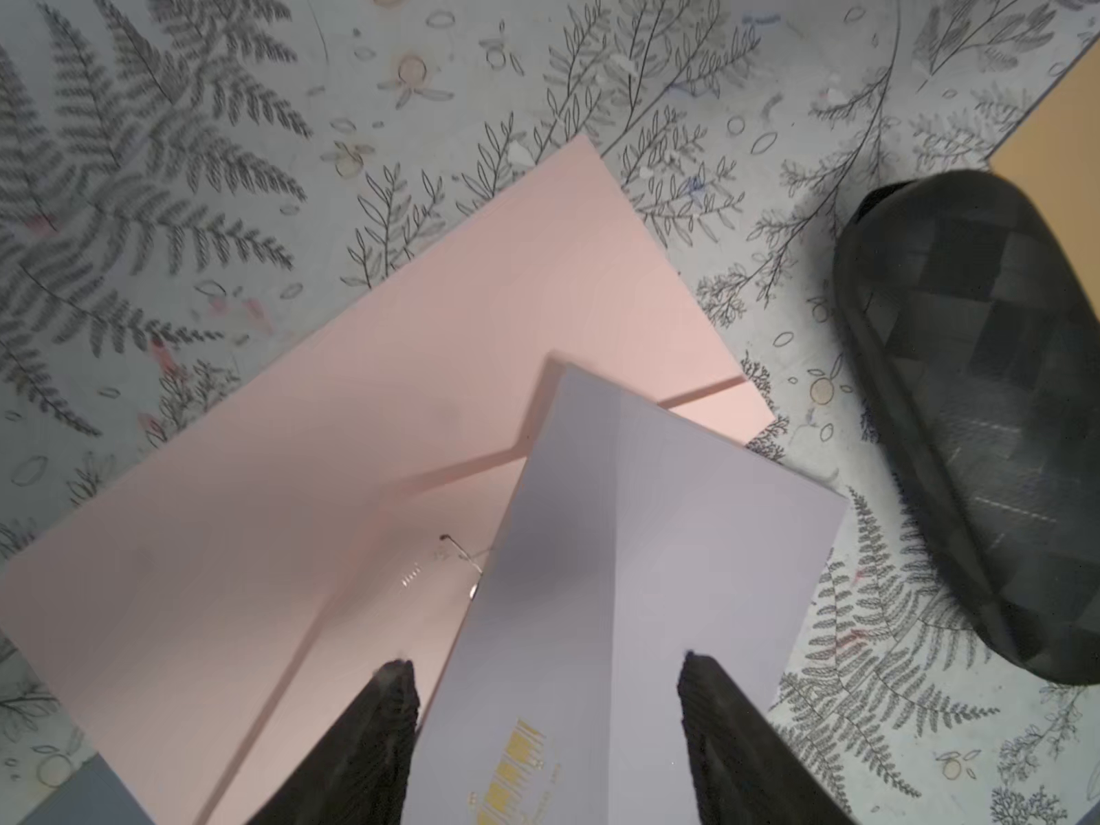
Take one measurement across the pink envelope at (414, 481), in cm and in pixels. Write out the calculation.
Physical span: about 22.1 cm
Opposite edges: (83, 729), (680, 282)
Span in pixels = sqrt((680 - 83)^2 + (729 - 282)^2) = 746 px
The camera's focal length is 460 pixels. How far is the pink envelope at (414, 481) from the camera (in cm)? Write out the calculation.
Distance from the camera = focal length * physical span / span in pixels = 460 * 22.1 / 746 = 13.6 cm
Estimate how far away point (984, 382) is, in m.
0.134
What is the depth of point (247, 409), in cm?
14.0
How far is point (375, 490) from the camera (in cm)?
14.4
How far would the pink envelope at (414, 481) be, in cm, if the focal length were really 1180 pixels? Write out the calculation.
Distance from the camera = focal length * physical span / span in pixels = 1180 * 22.1 / 746 = 35.0 cm
